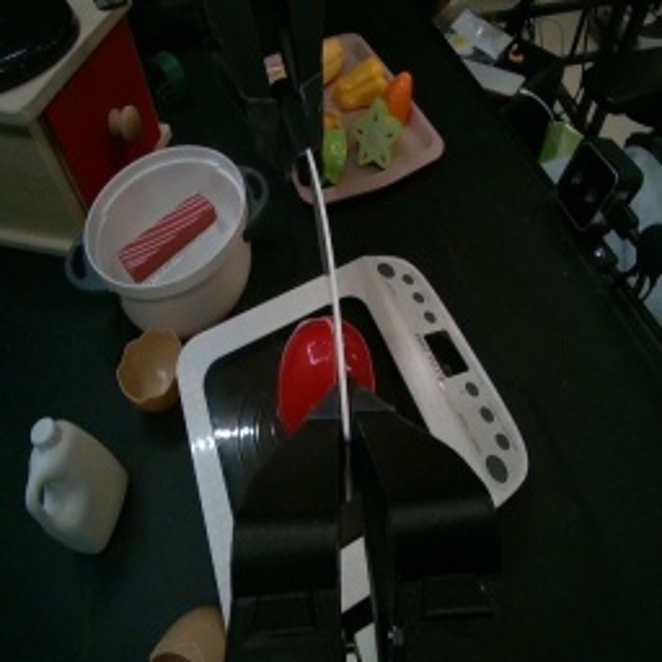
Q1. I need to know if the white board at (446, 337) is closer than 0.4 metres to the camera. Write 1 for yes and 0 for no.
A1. 1

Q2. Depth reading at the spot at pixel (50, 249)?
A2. 0.320 metres

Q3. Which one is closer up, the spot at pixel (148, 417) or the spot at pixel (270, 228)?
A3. the spot at pixel (148, 417)

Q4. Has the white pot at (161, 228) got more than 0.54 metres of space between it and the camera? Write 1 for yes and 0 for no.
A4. 0

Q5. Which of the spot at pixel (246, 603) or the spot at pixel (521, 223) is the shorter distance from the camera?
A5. the spot at pixel (246, 603)

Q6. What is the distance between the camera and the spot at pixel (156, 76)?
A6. 0.421 metres

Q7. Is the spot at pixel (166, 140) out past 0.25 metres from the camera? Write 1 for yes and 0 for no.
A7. 1

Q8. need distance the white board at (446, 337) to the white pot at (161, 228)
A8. 0.202 metres

